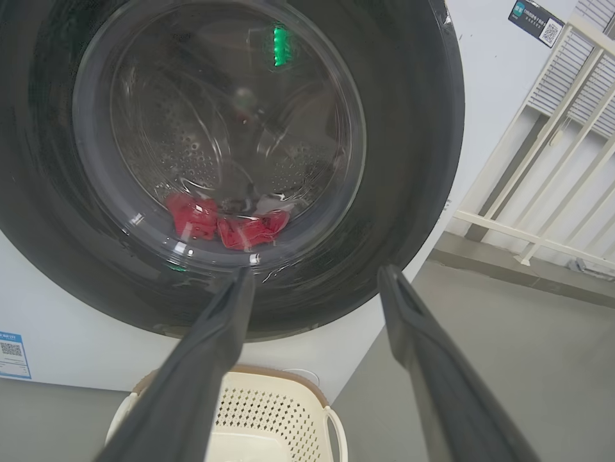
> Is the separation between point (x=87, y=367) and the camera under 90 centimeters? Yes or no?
yes
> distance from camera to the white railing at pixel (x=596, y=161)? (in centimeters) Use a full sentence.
Looking through the camera, the white railing at pixel (x=596, y=161) is about 117.3 centimeters away.
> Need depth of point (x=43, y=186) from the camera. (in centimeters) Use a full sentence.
From where the picture was taken, point (x=43, y=186) is about 30.9 centimeters away.
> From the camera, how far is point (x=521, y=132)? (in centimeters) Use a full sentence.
Point (x=521, y=132) sits 116.6 centimeters from the camera.
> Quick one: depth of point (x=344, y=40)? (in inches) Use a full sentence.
From where the picture was taken, point (x=344, y=40) is about 10.7 inches away.
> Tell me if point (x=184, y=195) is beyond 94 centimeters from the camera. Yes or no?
no
